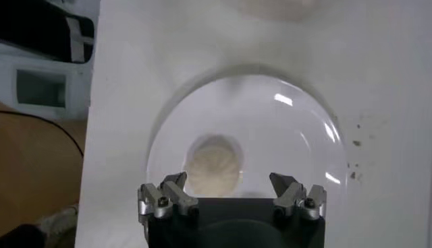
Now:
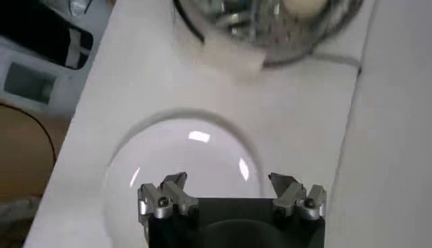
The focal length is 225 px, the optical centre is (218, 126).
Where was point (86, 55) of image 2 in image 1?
[90, 45]
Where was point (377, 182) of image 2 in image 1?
out of view
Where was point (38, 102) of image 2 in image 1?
[54, 107]
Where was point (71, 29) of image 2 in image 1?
[68, 19]
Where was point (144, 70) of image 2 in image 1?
[164, 26]
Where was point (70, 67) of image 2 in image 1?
[78, 62]
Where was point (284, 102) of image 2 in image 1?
[351, 33]
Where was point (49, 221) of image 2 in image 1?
[94, 234]
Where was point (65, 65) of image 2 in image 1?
[72, 60]
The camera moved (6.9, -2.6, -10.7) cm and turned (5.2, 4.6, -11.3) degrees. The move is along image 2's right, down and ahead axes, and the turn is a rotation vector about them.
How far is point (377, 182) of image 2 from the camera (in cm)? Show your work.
Match in image 1: out of view, so can't triangulate
Estimated depth ≈ 43.2 cm
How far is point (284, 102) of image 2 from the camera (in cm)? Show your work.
Match in image 1: (351, 33)
Lens distortion: small
Corrected for the turn = (351, 33) rotated by (-5.2, -4.6, 11.3) degrees = (337, 83)
Disparity in x = 337 − 284 = 53 px
Pixels from centre = 337 − 218 = 119 px
Depth = (focal length × move right − pixels from centre × move ahead) ÷ disparity = (225 × 6.9 − 119 × (-10.7)) ÷ 53 = (1552.5 − (-1273.3)) ÷ 53 = 2825.8 ÷ 53 = 53.3 cm
